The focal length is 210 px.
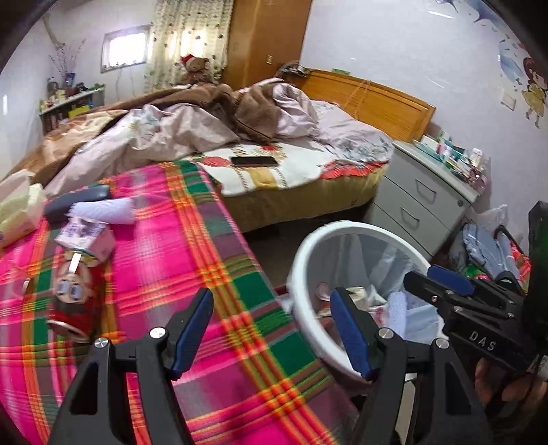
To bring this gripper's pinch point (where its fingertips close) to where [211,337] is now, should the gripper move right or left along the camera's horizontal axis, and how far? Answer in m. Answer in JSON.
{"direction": "left", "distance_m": 0.053}

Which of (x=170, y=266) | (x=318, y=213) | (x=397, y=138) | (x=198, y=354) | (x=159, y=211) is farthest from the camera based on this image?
(x=397, y=138)

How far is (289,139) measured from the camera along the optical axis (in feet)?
3.061

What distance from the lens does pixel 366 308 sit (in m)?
0.258

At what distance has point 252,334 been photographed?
0.578 feet

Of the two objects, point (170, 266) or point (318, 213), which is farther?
point (318, 213)

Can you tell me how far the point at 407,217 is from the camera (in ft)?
2.380

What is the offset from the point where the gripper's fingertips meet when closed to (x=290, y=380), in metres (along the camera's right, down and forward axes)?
(0.017, 0.087, 0.018)

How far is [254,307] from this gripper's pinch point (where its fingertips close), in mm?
76

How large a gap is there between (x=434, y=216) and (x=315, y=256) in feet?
2.164

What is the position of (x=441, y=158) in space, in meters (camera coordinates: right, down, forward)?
(0.769, -0.351, 0.671)

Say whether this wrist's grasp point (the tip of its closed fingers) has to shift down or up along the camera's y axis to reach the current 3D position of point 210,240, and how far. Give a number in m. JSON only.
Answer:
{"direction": "up", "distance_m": 0.030}

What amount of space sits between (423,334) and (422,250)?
62.0cm

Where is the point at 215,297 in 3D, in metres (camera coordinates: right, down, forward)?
(-0.055, 0.060, 0.196)

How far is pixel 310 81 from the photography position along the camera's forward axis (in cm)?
140.0

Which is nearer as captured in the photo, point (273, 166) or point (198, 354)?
point (198, 354)

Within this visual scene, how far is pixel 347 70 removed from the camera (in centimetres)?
114.5

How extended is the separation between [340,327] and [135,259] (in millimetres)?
223

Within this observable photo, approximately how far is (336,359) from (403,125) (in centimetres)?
122.6

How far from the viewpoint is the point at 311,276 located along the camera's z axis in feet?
0.903

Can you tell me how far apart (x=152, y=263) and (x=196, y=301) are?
0.482 ft

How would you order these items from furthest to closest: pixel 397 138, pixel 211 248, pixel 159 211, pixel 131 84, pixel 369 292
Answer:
pixel 131 84
pixel 397 138
pixel 369 292
pixel 159 211
pixel 211 248

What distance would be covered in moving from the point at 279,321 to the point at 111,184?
35.6cm

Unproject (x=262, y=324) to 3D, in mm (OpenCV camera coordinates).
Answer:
(-8, 82, 185)

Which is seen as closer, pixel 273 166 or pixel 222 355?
pixel 222 355

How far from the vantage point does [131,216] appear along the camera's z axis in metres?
0.229

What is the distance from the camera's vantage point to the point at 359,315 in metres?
0.087
